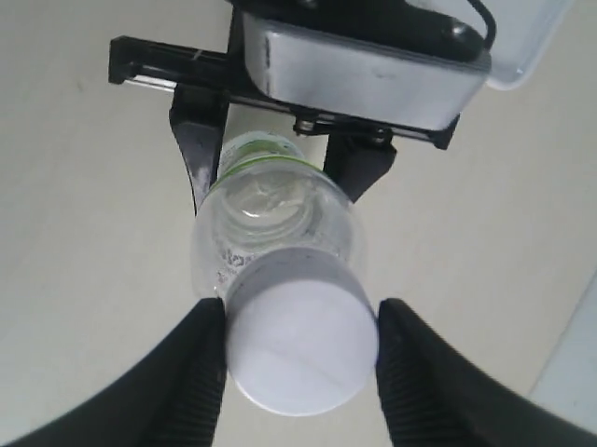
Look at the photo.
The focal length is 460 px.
Operator: What would you say the width of the round white cap at [301, 342] is? I need it in centimetres. Answer in JSON.
Robot: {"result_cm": 3.7}
Operator: I'd like the distance from the camera to the round white cap at [301, 342]. I need it in centimetres. Answer in JSON.
Robot: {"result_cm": 10.0}
